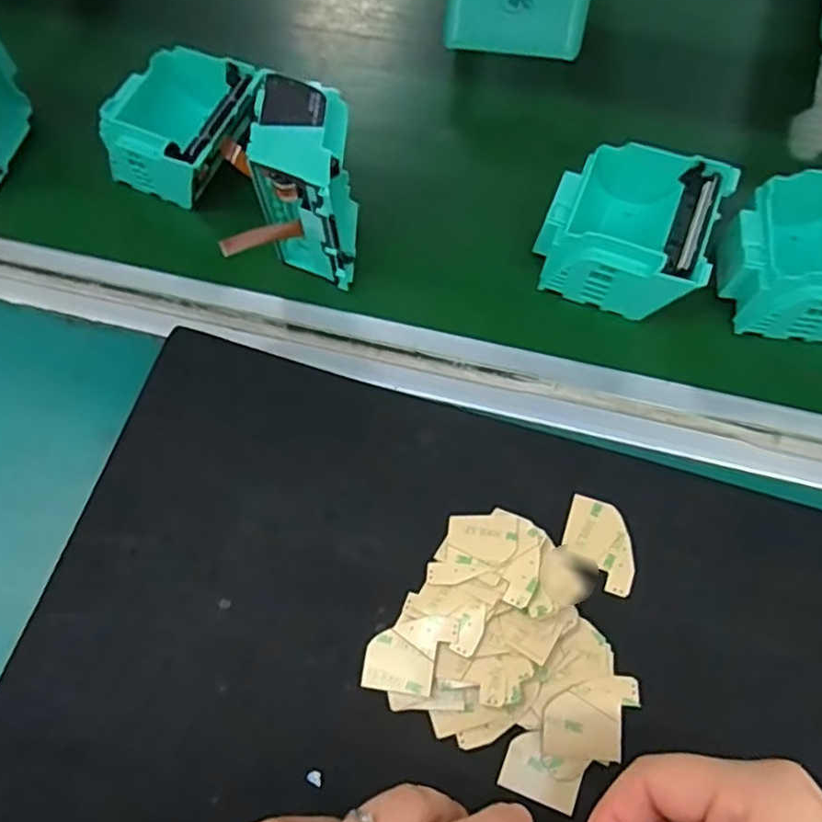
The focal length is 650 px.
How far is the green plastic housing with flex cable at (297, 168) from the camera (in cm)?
32.2
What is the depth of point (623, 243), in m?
0.31
